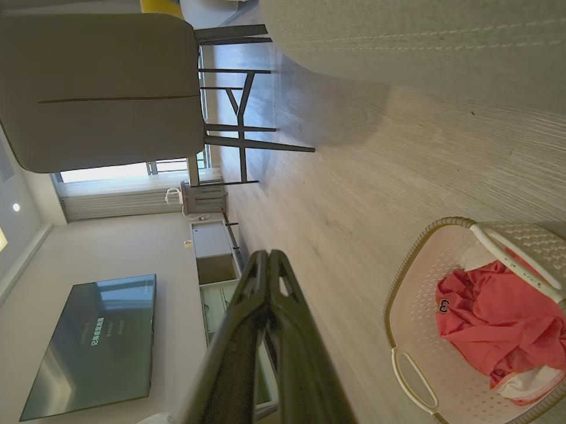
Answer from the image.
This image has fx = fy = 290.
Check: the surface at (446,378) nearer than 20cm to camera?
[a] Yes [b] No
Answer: b
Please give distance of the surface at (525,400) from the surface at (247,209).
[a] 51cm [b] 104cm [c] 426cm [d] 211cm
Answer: d
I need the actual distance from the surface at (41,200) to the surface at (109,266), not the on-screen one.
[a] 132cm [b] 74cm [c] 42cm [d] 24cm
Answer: a
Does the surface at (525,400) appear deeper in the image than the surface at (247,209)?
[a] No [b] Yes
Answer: a
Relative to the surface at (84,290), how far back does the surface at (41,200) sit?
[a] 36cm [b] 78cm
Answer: b
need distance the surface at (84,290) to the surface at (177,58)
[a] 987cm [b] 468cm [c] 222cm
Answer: c
